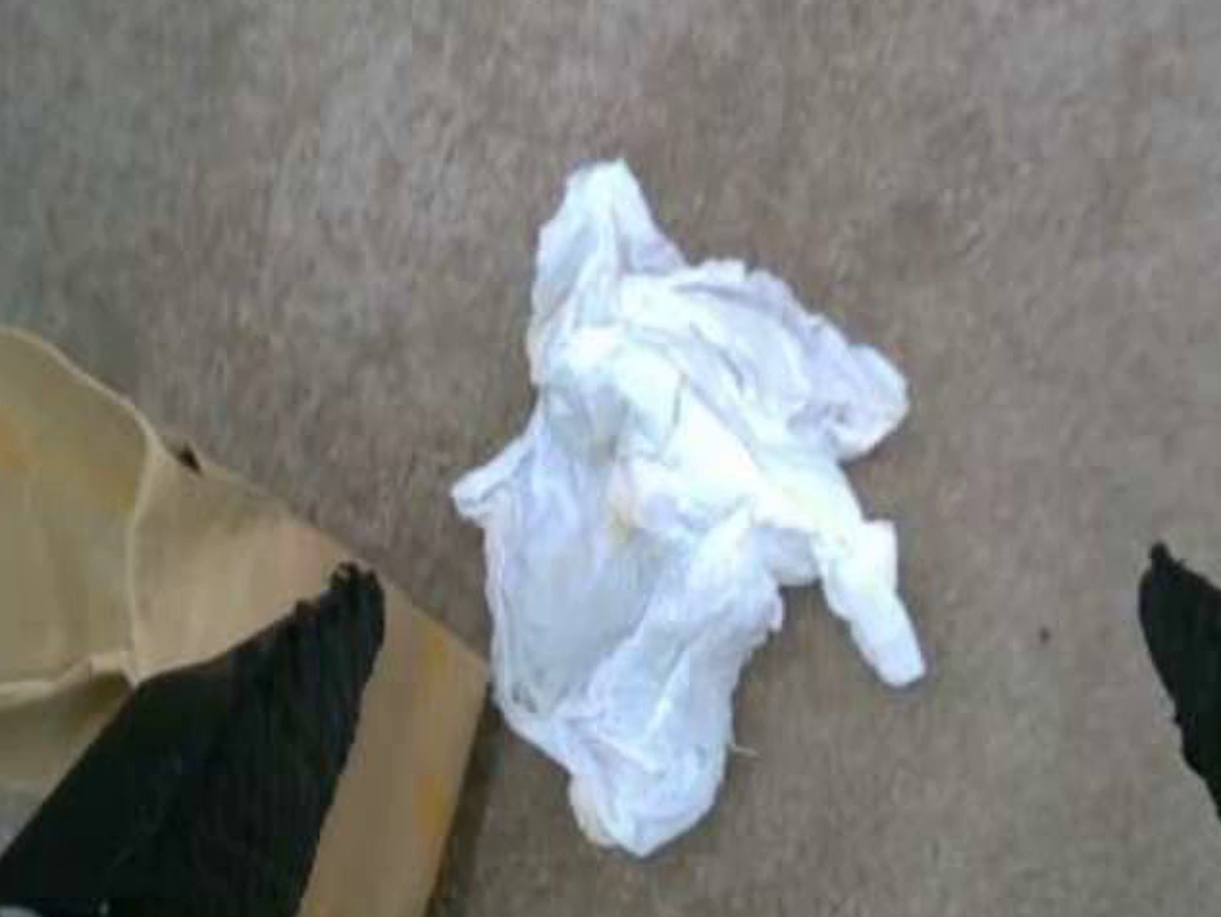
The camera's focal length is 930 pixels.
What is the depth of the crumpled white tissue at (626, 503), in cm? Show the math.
Physical size ≈ 10.0 cm
Endpoints: (487, 596), (868, 345)
Apparent size = sqrt((868 - 487)^2 + (596 - 345)^2) = 456 px
Depth = focal length * physical size / apparent size = 930 * 10.0 / 456 = 20.4 cm
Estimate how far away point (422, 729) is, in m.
0.208
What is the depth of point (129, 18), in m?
0.296
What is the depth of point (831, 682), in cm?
20.3
